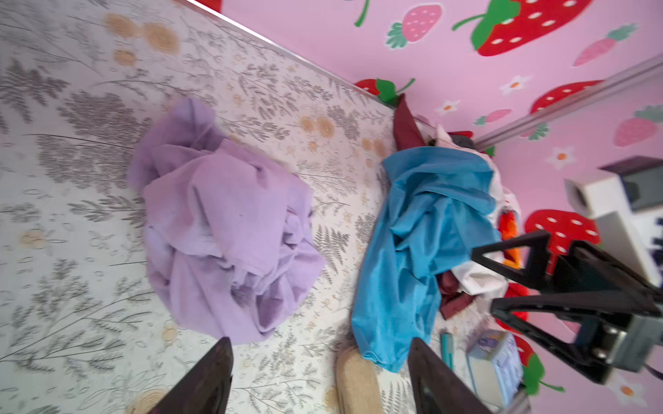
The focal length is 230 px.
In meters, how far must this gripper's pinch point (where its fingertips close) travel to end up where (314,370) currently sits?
0.280

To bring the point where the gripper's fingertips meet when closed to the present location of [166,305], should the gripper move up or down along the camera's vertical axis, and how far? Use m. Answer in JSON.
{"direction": "down", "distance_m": 0.040}

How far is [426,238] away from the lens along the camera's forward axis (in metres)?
0.414

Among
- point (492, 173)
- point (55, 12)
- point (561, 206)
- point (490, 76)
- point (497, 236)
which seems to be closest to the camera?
point (55, 12)

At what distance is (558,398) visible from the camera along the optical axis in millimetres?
625

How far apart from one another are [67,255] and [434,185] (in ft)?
1.678

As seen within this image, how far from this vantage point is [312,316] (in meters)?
0.344

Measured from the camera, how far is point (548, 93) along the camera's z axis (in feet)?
2.010

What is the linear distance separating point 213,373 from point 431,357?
0.073 metres

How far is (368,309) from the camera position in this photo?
36.6cm

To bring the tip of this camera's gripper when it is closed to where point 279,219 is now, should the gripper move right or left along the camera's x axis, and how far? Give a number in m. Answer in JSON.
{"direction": "left", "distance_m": 0.043}

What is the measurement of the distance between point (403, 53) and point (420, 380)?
52.3 centimetres

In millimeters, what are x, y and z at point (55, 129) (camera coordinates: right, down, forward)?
(-266, -80, 229)

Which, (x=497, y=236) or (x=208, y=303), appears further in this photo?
(x=497, y=236)

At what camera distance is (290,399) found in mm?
300

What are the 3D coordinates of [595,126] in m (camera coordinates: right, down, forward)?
(0.682, -0.209, 0.581)

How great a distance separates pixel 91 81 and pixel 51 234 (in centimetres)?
15.9

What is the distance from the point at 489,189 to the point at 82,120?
0.630 metres

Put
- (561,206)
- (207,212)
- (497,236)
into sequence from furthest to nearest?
1. (561,206)
2. (497,236)
3. (207,212)

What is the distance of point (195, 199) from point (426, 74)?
0.544 metres

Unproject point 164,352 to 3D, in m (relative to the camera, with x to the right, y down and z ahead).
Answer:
(-0.166, 0.134, 0.240)

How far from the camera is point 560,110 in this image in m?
0.628

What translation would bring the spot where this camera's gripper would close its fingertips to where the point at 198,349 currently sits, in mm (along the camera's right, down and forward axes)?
(-138, 88, 163)

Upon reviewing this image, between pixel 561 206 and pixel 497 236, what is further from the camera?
pixel 561 206

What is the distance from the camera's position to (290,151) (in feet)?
1.249

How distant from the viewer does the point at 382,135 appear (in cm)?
53.8
